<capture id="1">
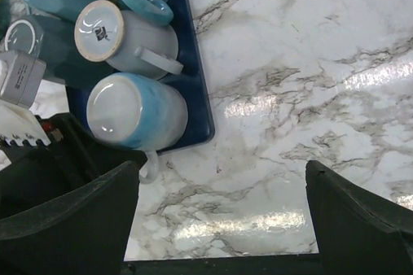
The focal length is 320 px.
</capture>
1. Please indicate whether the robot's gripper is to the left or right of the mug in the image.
right
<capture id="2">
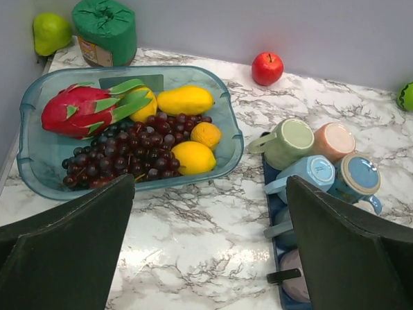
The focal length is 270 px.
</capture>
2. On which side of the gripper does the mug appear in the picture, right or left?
right
